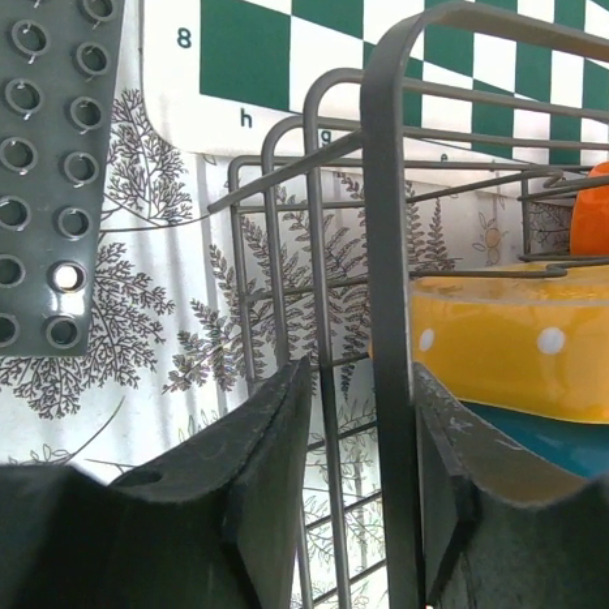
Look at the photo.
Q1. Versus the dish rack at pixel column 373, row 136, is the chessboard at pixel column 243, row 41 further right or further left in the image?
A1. Left

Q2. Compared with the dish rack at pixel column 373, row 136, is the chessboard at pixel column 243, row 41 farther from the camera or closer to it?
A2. Farther

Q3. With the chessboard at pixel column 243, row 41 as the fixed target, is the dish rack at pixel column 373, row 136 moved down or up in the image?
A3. Up

